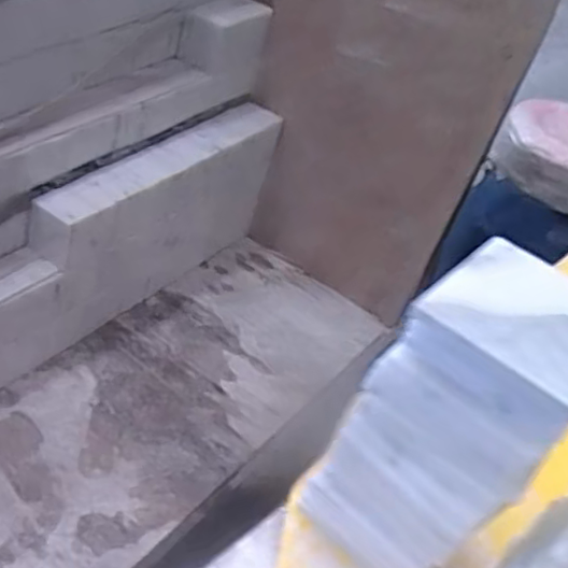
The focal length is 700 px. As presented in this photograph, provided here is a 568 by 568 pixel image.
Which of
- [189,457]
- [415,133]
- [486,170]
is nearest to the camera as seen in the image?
[189,457]

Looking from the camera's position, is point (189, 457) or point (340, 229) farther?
point (340, 229)

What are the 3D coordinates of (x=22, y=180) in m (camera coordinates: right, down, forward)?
(-0.464, -0.185, 1.188)

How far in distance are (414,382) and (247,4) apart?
1.306 metres

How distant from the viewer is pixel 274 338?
1538mm

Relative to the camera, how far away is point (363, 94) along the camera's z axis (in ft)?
5.071

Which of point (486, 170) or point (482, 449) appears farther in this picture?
point (486, 170)

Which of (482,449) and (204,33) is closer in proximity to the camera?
(482,449)

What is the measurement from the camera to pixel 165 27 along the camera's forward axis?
1441 mm

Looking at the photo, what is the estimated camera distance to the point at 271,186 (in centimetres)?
170.8

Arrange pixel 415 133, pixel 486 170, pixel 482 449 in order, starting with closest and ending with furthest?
pixel 482 449 → pixel 415 133 → pixel 486 170

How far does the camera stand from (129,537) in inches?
43.72

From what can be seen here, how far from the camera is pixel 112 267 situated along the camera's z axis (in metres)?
1.387

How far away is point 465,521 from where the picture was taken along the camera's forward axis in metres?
0.471

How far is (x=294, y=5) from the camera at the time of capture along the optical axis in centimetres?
154.3

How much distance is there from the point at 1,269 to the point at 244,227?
676 mm

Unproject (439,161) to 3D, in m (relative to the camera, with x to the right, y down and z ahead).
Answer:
(0.301, -0.242, 1.449)

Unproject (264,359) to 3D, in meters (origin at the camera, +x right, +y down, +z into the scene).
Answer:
(-0.046, 0.161, 1.490)

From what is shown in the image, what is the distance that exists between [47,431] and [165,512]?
0.885 feet

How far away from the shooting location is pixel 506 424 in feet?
1.395

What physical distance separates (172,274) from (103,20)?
565 mm

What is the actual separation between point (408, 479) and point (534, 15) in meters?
1.069

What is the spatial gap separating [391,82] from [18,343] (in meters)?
0.921
